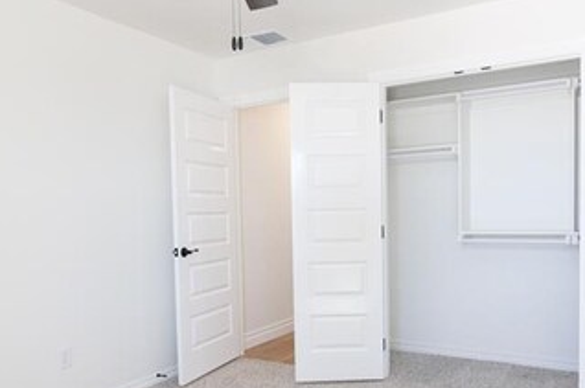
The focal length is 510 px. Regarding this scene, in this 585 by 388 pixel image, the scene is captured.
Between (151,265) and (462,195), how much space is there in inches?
95.4

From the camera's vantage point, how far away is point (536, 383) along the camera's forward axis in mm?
3326

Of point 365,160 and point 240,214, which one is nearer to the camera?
point 365,160

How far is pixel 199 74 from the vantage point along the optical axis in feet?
14.2

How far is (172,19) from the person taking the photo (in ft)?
11.7

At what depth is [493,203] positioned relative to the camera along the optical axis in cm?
387

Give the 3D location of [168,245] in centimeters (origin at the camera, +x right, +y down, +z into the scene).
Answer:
(-92, 40, 391)

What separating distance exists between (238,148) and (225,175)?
15.5 inches

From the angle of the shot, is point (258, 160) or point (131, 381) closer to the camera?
point (131, 381)

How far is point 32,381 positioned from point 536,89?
382 centimetres

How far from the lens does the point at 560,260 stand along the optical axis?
12.0ft

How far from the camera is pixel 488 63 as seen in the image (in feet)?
10.8

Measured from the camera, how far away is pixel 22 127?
3.04 metres

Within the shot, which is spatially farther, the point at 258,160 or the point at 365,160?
the point at 258,160

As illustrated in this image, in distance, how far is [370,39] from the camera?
3.76m

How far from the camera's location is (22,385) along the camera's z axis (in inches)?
115

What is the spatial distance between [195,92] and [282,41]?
793 mm

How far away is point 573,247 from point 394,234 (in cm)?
140

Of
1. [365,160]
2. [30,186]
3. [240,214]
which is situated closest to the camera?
[30,186]

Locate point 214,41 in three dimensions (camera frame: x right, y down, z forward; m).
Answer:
(-0.57, -1.13, 4.01)

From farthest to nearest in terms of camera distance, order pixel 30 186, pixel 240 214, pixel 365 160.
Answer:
1. pixel 240 214
2. pixel 365 160
3. pixel 30 186

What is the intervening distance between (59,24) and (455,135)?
2861 millimetres

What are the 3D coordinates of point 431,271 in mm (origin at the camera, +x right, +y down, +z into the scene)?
(1175, 657, 4200)
